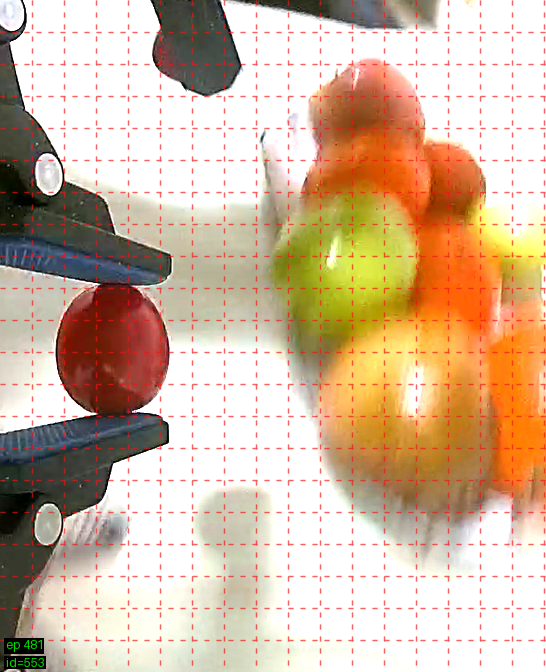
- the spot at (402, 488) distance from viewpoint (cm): 16.1
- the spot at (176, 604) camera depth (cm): 18.0
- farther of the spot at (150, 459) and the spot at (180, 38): spot at (150, 459)
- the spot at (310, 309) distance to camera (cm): 19.7
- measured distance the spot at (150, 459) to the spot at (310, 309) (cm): 8.5
